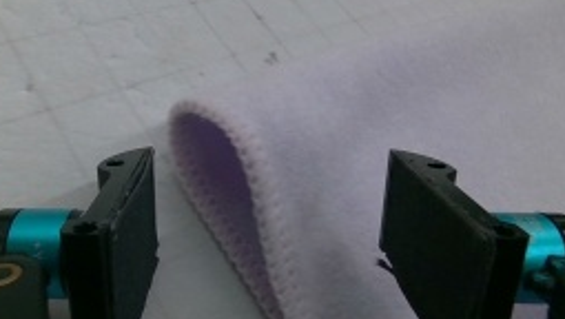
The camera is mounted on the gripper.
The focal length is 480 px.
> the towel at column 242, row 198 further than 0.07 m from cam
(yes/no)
Yes.
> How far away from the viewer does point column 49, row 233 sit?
0.070 m.
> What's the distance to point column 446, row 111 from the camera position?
0.176 m.
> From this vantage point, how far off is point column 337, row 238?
0.107 m.
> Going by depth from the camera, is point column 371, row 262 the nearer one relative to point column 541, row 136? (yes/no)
Yes.
